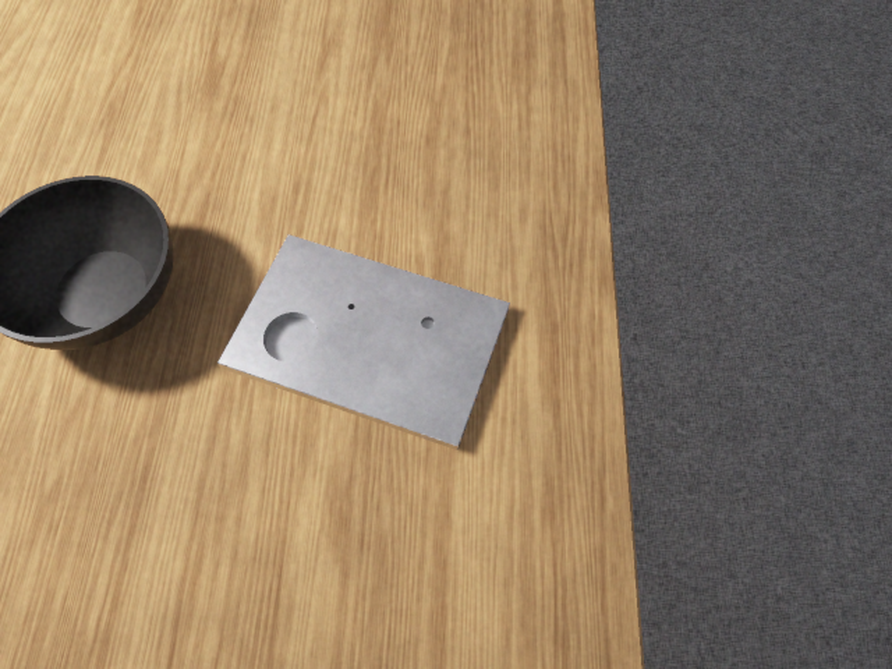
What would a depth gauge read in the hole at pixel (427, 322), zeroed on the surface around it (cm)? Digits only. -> 0.4
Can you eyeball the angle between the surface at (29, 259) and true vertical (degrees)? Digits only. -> 42
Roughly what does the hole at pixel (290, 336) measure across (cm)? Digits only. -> 3.4
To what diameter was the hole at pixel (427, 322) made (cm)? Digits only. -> 0.8
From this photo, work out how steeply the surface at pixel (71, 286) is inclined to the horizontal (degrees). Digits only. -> 0
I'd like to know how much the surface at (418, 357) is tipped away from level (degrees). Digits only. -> 0
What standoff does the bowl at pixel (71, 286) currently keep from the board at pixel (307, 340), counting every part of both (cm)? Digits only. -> 4.8
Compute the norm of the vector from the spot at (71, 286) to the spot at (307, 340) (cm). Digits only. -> 16.1
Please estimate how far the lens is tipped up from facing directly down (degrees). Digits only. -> 26
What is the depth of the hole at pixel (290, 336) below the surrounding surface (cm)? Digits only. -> 0.7
